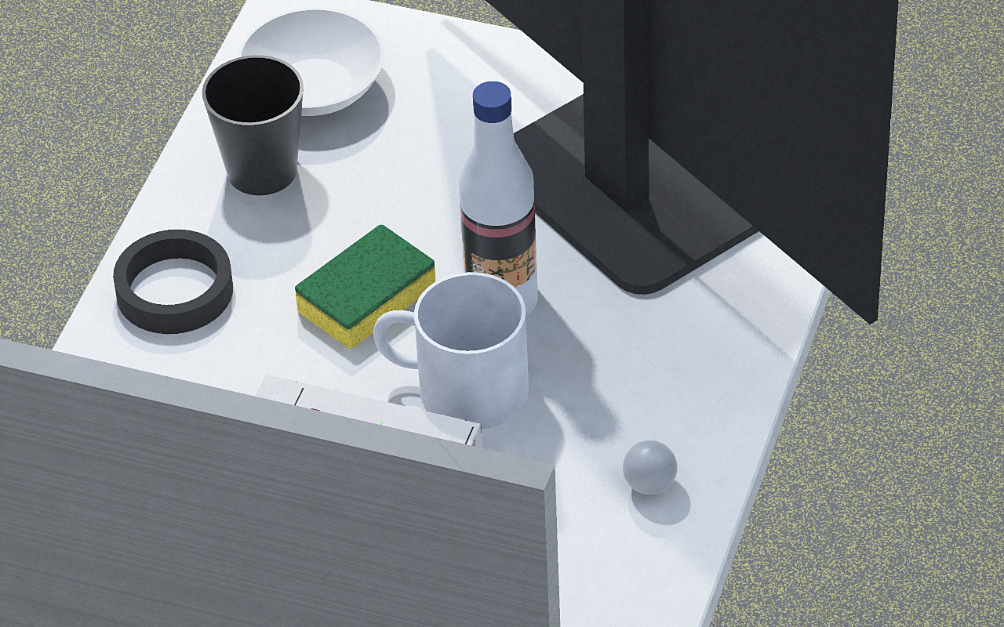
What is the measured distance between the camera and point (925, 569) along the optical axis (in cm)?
354.6

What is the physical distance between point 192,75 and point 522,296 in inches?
50.44

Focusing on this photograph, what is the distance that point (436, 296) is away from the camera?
281.4 centimetres

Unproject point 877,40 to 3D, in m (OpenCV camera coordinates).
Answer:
(0.273, -0.199, 2.566)

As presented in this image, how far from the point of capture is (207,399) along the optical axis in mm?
2060

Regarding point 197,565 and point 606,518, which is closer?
point 197,565

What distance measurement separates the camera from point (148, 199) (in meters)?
3.010

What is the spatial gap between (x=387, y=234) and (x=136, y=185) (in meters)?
1.081

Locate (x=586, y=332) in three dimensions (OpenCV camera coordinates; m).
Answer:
(0.069, 0.016, 2.887)

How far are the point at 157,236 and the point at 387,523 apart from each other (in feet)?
3.016

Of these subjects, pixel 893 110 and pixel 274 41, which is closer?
pixel 274 41

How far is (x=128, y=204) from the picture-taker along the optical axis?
393.9cm

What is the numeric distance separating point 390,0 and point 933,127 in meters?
0.662

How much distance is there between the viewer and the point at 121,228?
2.987 meters

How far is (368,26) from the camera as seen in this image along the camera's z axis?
3.094 m

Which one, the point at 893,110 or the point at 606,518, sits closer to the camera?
the point at 606,518

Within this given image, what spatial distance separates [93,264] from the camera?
387.7 cm

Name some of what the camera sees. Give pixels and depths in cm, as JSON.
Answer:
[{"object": "ball", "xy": [649, 467], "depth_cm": 273.7}, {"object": "monitor", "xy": [717, 134], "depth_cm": 282.9}]
